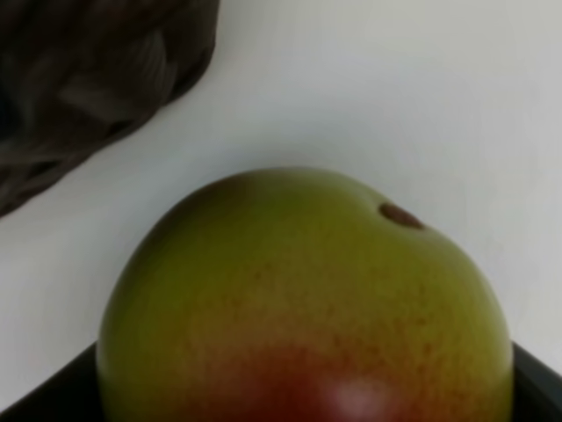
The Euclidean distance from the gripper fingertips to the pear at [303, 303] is 5.1 cm.
